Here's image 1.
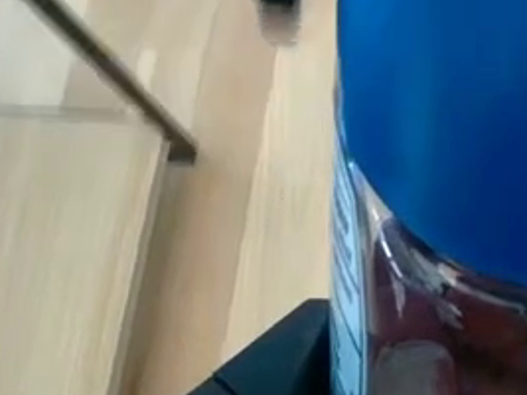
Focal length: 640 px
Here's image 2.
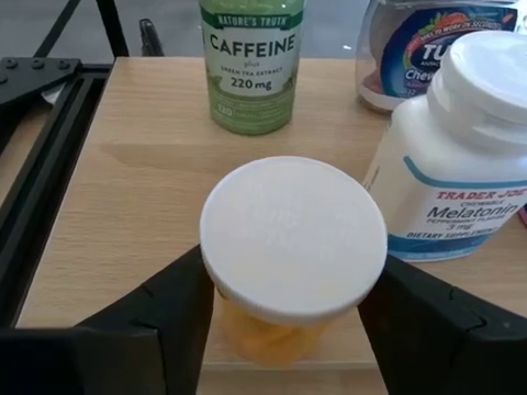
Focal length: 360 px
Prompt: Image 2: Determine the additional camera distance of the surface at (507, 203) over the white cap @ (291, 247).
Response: Roughly 1.5 inches.

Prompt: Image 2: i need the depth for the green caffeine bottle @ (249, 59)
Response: It's about 6.1 inches away.

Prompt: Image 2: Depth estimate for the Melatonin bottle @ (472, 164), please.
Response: The Melatonin bottle @ (472, 164) sits about 4.1 inches away.

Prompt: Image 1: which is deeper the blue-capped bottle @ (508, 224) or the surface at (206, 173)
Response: The surface at (206, 173), I'd say.

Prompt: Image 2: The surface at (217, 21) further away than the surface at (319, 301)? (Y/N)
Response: Y

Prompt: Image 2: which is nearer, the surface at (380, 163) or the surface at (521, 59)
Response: the surface at (521, 59)

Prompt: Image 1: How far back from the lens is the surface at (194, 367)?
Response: Roughly 15.0 inches from the viewpoint.

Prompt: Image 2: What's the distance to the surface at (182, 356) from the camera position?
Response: Estimated at 3.1 inches.

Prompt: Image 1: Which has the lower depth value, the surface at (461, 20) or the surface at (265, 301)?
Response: The closer one is the surface at (461, 20).

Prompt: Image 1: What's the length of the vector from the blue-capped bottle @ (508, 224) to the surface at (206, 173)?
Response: Around 14.4 inches, point to point.

